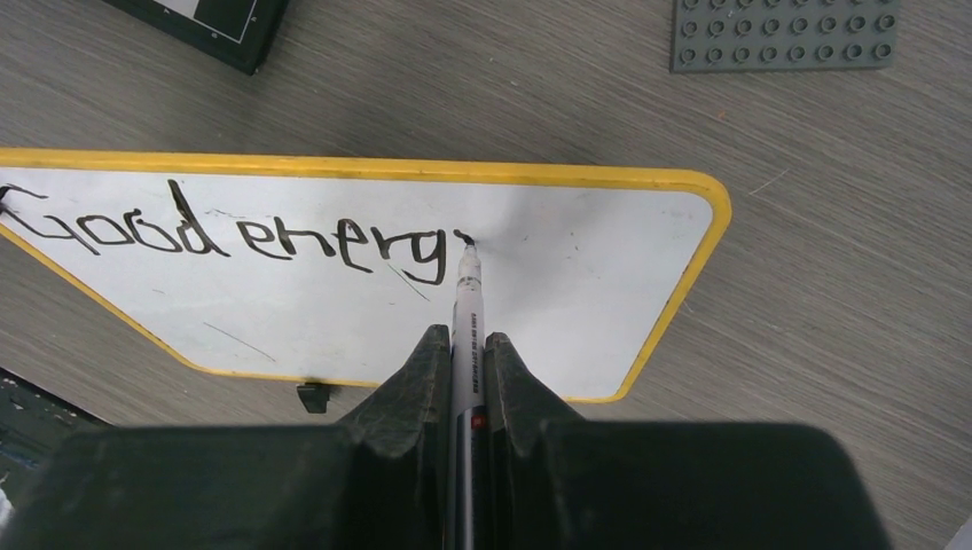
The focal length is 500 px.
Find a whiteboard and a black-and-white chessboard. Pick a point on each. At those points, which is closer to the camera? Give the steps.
Whiteboard: at (274, 264), depth ≈ 22.1 cm
Black-and-white chessboard: at (227, 28), depth ≈ 32.1 cm
Compare the depths: 22.1 < 32.1
Closer to the camera: whiteboard
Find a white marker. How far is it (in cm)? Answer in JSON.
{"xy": [467, 497], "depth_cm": 9.0}
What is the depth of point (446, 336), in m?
0.14
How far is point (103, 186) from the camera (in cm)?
18.4
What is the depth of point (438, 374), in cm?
10.7
